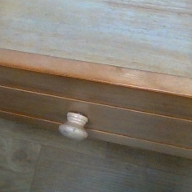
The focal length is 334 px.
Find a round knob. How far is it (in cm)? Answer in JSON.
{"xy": [74, 125], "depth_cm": 27.5}
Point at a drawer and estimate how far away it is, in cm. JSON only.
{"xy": [117, 18], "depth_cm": 36.8}
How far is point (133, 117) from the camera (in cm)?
25.7
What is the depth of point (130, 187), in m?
0.559
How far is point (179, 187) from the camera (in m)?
0.548
